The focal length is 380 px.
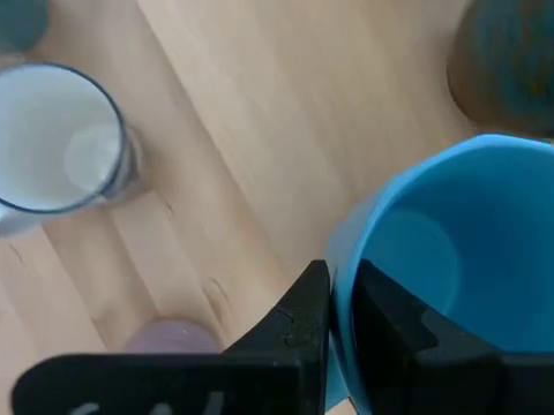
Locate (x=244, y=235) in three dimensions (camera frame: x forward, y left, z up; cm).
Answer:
(33.6, 2.8, -2.5)

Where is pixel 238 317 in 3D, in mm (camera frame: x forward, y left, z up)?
(334, 33, -97)

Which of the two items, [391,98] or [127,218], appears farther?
[127,218]

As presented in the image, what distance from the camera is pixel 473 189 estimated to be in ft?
0.393

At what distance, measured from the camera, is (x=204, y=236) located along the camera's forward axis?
13.10 inches

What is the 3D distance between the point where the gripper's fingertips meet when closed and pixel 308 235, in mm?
86

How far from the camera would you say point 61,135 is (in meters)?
0.293

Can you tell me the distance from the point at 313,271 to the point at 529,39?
0.115 meters

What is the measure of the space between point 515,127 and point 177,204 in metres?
0.258

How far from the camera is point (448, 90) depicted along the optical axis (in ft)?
0.673

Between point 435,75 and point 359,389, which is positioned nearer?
point 359,389

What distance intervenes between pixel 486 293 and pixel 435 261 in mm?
22

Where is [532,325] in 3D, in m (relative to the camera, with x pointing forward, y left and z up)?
(0.120, -0.087, -0.040)

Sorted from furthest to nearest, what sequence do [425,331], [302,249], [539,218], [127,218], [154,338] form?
[127,218] > [154,338] > [302,249] > [539,218] > [425,331]

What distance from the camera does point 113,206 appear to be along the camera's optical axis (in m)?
0.325

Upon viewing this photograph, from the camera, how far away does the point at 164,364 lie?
0.117 ft

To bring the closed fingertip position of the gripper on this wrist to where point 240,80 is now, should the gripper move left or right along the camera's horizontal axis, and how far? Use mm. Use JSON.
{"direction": "left", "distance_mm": 38}

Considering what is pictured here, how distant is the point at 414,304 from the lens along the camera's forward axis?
0.243ft

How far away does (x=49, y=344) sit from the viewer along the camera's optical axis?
31.8 cm

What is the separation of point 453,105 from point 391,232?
106 mm

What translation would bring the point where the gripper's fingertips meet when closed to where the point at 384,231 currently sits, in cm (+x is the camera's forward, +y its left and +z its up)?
(3.5, -2.2, 1.0)

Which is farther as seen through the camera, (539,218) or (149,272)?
(149,272)

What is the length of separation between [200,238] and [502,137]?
10.86 inches

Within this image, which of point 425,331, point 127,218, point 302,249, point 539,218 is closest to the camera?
point 425,331

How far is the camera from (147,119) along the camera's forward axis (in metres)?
0.330

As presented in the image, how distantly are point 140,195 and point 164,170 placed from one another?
2.9cm

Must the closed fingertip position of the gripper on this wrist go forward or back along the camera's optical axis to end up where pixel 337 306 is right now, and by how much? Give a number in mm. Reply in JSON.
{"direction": "back", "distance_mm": 25}
